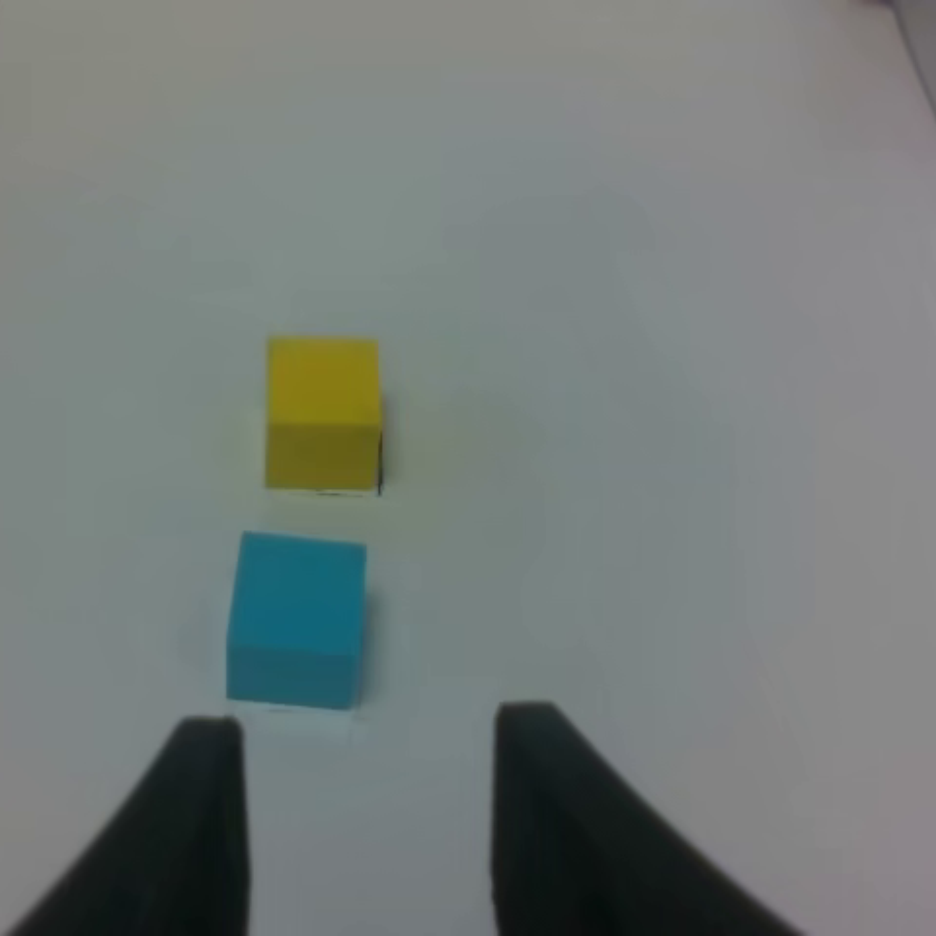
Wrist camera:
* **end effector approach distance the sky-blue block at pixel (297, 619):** 22.0 cm
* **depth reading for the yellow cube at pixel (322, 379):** 42.2 cm
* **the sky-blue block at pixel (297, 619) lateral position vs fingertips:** 0.3 cm to the left
